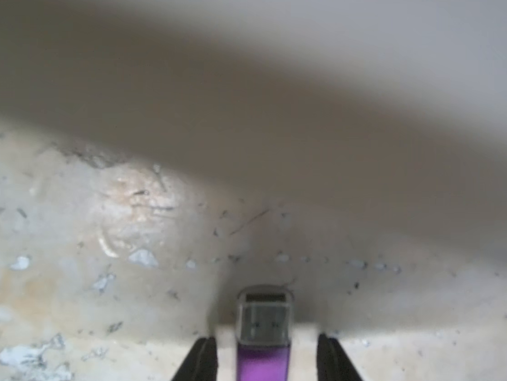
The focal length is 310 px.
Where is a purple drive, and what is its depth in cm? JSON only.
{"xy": [263, 324], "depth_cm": 9.0}
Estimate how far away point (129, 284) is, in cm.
9.0
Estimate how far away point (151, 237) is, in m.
0.08
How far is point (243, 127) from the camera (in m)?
0.07
